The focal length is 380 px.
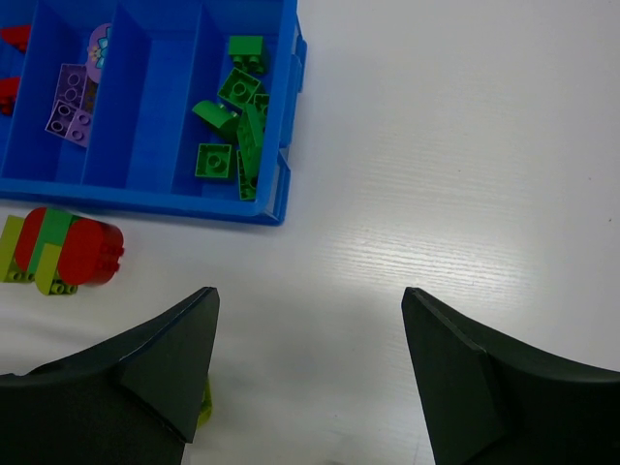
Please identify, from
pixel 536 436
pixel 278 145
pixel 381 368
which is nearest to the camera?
pixel 536 436

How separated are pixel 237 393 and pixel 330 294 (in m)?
0.124

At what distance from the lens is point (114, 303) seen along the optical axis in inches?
14.60

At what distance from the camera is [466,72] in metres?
0.353

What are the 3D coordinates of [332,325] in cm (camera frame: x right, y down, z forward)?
(1.4, 7.9, 34.2)

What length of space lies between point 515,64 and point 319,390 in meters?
0.347

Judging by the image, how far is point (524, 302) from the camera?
12.76 inches

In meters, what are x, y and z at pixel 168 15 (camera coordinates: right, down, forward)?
(-0.140, -0.208, 0.355)

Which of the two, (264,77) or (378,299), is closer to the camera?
(378,299)

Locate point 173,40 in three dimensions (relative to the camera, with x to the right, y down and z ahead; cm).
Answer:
(-14.9, -20.5, 39.2)

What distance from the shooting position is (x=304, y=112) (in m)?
0.369

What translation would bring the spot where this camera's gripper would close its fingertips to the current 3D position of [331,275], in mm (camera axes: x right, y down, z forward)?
(16, 13, 199)

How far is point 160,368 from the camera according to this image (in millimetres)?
90

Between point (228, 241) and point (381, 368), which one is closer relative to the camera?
point (381, 368)

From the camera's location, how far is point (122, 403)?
72mm

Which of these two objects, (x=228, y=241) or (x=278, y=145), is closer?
(x=278, y=145)

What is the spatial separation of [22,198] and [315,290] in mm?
313

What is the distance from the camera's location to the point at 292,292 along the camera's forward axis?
1.149ft

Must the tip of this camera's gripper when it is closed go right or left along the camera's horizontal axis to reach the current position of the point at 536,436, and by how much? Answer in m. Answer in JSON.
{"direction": "right", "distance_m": 0.039}

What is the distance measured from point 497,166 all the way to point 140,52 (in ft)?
1.194

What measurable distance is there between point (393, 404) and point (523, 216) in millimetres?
199

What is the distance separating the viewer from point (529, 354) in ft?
0.263

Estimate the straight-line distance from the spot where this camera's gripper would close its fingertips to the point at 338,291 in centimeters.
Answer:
19.9

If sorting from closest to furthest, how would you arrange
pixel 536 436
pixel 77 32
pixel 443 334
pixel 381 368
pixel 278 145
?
pixel 536 436 < pixel 443 334 < pixel 278 145 < pixel 381 368 < pixel 77 32

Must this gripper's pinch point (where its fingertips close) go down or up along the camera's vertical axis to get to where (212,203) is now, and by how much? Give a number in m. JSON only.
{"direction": "up", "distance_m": 0.046}

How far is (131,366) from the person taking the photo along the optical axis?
0.076 metres

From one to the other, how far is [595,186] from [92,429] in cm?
39.2
